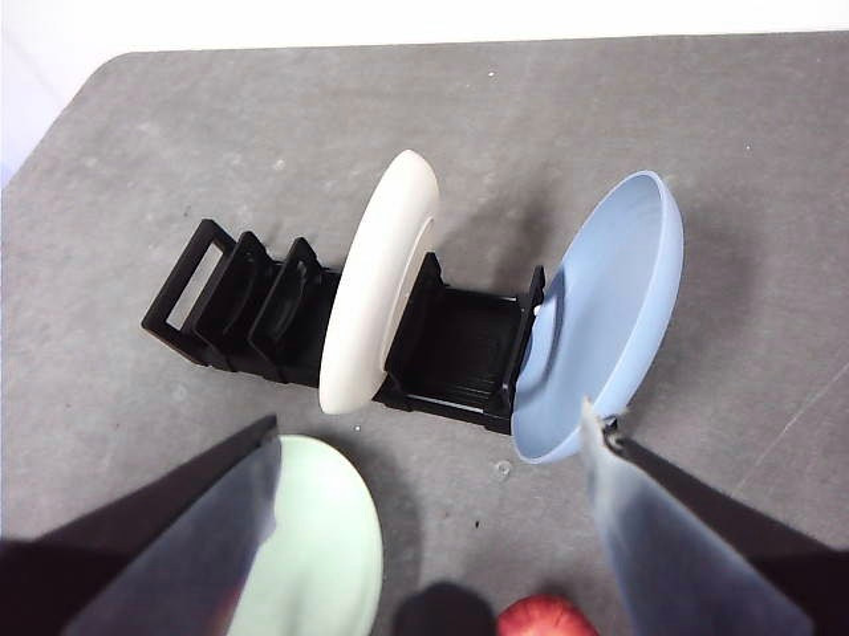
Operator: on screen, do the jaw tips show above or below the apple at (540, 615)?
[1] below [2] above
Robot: 2
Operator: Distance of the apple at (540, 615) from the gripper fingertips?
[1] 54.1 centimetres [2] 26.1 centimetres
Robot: 2
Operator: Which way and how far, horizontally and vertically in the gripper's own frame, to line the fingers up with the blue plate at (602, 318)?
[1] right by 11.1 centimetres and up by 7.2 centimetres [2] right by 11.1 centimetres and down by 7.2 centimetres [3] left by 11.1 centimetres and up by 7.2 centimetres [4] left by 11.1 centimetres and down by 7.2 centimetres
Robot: 2
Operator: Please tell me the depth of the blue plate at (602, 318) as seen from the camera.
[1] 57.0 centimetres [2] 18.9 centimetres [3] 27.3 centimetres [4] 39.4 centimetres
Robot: 4
